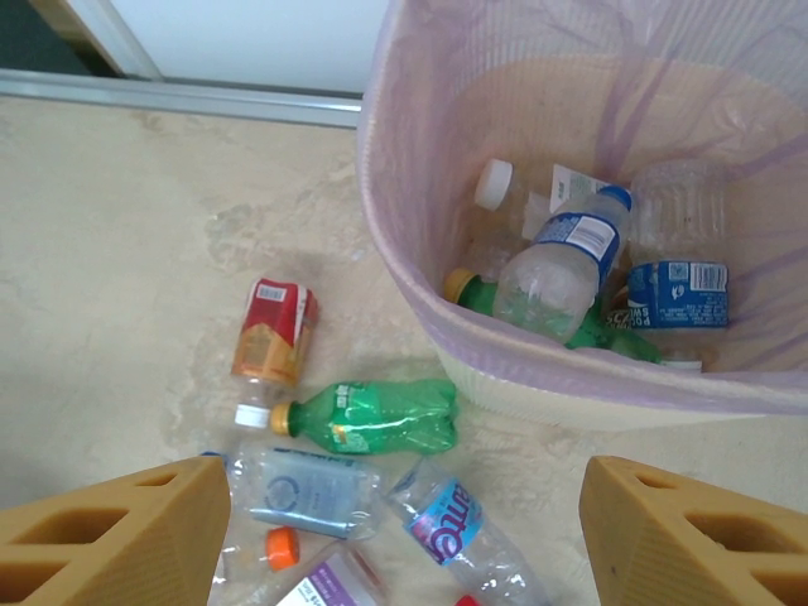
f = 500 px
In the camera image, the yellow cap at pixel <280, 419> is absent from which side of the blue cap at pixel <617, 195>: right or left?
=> Right
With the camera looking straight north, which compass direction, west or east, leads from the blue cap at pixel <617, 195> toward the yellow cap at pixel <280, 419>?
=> West
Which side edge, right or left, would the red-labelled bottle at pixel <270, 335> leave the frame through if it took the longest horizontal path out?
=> Right
